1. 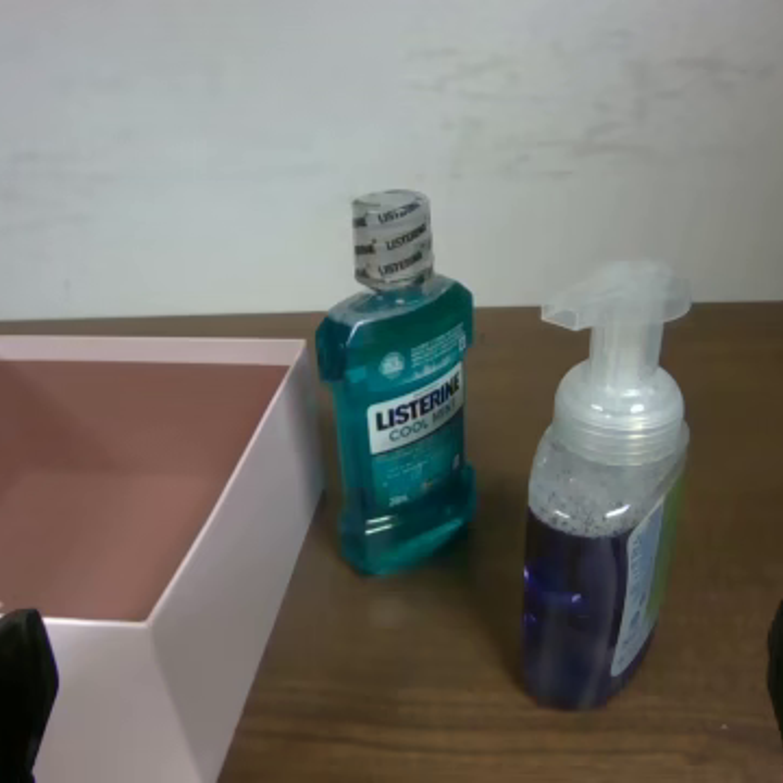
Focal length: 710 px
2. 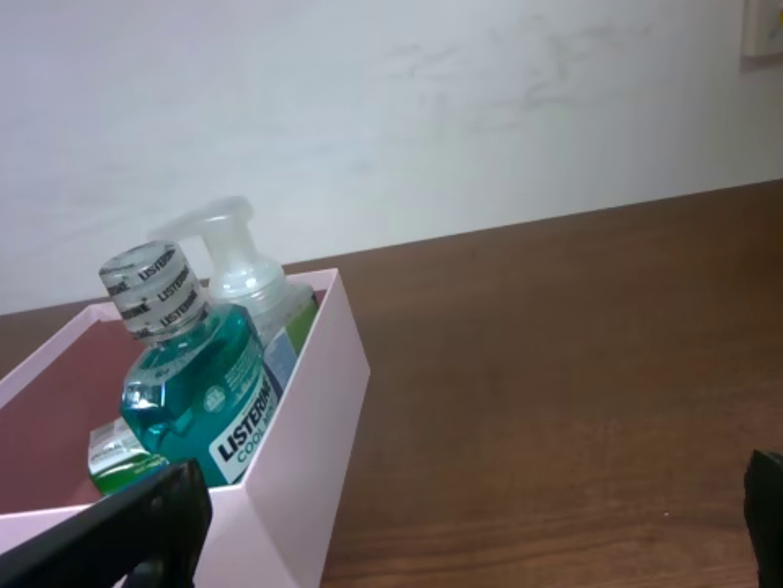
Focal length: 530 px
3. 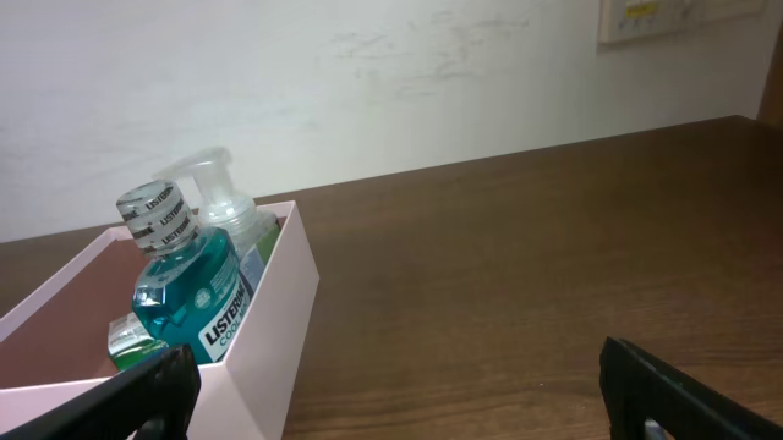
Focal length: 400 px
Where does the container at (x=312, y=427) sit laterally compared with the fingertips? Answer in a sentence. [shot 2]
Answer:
Seen from the wrist camera, the container at (x=312, y=427) is offset from the fingertips by 8.3 cm left.
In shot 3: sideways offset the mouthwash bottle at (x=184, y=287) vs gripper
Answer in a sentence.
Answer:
The side offset from the fingertips to the mouthwash bottle at (x=184, y=287) works out to 11.3 cm left.
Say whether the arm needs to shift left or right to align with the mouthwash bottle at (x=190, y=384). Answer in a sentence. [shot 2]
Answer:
To bring the tool in line with the mouthwash bottle at (x=190, y=384), nudge it left.
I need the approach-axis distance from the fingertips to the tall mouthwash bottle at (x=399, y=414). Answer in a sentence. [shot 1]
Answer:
The tall mouthwash bottle at (x=399, y=414) lies ahead of the gripper tips, along the gripper axis, by 20.1 cm.
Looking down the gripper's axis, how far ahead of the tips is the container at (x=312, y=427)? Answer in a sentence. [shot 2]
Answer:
Measured along the approach axis, the fingertips are short of the container at (x=312, y=427) by 16.1 cm.
